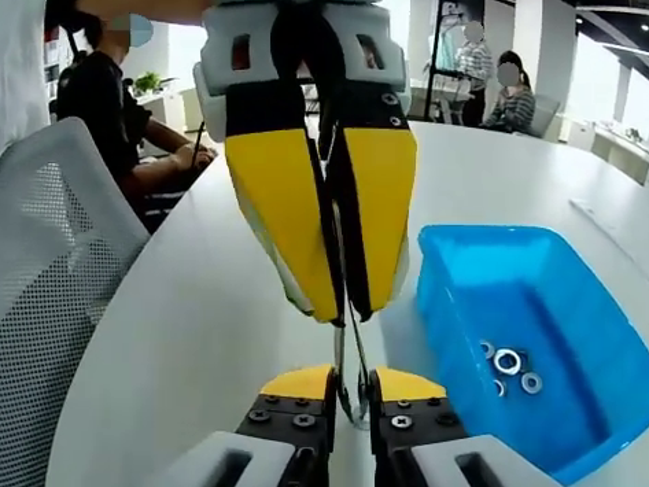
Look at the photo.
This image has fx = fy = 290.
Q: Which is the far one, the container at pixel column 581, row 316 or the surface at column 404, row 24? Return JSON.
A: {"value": "surface at column 404, row 24"}
